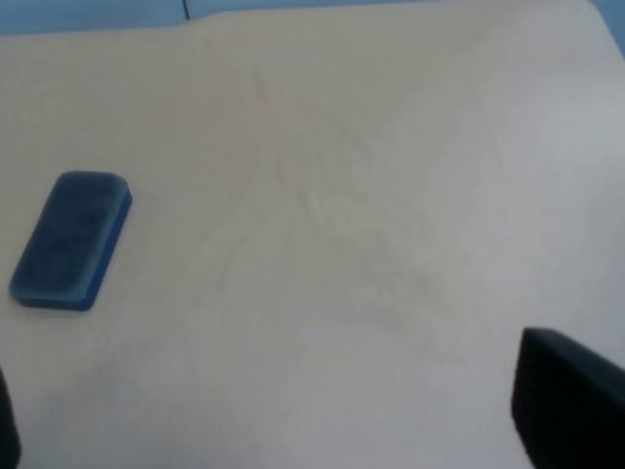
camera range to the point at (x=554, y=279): 0.404 meters
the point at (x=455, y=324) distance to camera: 0.391 meters
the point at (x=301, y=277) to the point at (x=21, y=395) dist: 0.193 meters
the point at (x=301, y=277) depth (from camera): 0.422 meters
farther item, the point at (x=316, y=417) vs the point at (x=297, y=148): the point at (x=297, y=148)
